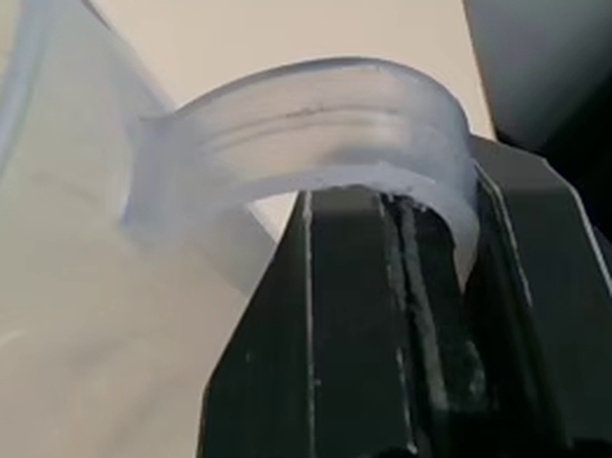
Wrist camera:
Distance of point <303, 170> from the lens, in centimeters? 7.6 centimeters from the camera.
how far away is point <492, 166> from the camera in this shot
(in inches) About 3.0 inches from the camera.
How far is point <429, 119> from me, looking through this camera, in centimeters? About 7.7 centimeters.
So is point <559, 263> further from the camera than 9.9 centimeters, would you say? No.
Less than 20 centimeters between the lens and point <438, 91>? Yes.
